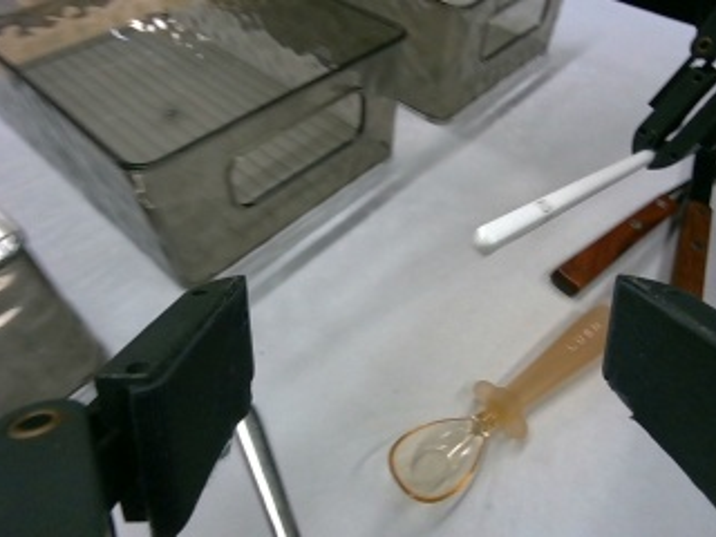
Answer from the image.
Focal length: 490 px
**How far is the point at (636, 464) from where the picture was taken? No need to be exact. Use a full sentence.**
The point at (636, 464) lies at roughly 0.18 m from the camera.

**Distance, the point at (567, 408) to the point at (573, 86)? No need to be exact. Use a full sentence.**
distance from the point at (567, 408) to the point at (573, 86) is roughly 0.26 m

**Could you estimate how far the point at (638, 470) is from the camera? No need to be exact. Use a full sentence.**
The z-distance from the camera to the point at (638, 470) is 0.18 m.

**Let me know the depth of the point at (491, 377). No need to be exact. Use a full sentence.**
In this image, the depth of the point at (491, 377) is roughly 0.21 m.

